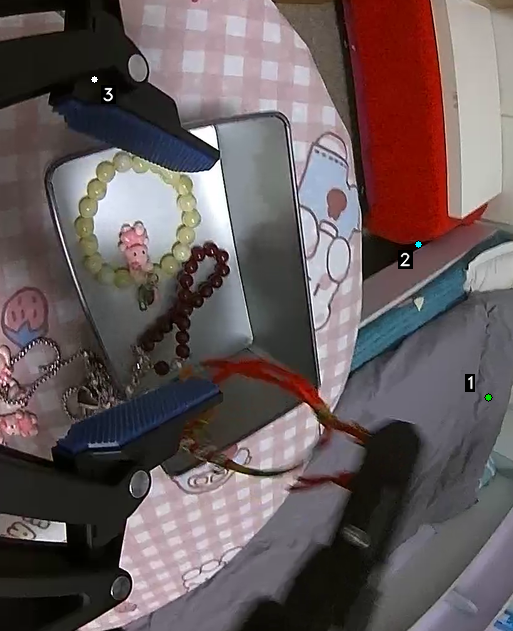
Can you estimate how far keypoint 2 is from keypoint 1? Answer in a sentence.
The estimated distance from keypoint 2 to keypoint 1 is 21.8 in.
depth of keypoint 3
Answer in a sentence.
In this image, the depth of keypoint 3 is roughly 2.5 in.
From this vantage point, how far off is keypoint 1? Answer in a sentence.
Keypoint 1 is at a depth of 41.8 in.
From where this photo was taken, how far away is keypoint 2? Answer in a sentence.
From the viewpoint of this photo, keypoint 2 is 44.8 in away.
